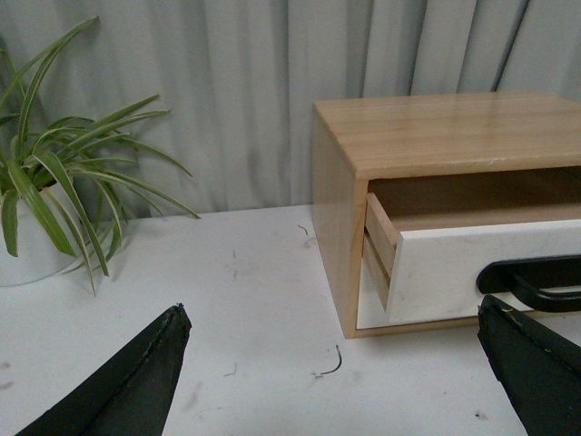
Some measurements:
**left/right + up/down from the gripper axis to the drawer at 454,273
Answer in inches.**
right 4.2 inches; down 3.4 inches

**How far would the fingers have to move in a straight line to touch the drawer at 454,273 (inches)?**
7.2 inches

